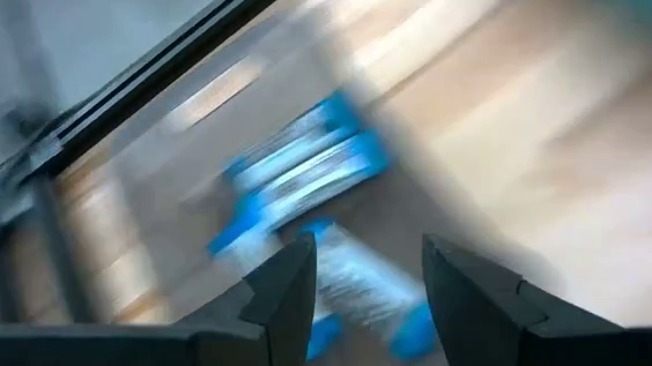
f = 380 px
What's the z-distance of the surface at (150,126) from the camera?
30.6cm

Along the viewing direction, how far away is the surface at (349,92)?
26.5cm

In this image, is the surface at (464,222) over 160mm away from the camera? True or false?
true

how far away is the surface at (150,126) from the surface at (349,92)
16.5cm

